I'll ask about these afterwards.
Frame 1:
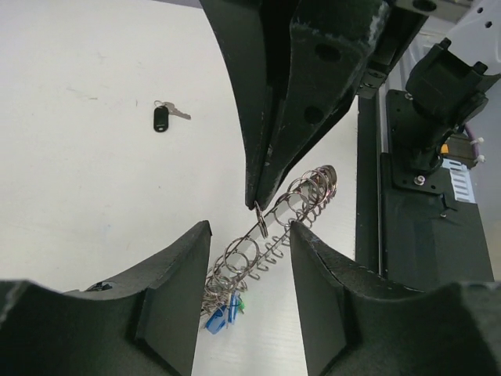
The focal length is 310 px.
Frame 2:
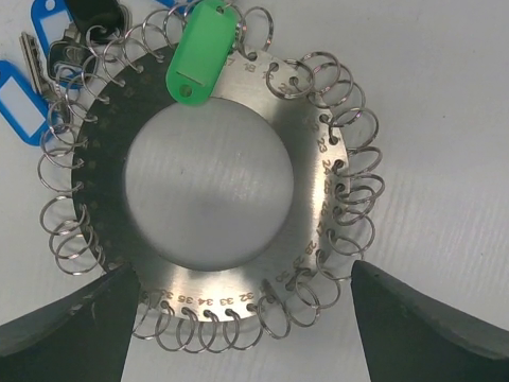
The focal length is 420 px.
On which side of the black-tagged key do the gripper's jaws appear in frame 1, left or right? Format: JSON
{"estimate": "right"}
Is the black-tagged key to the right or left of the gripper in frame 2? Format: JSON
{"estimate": "left"}
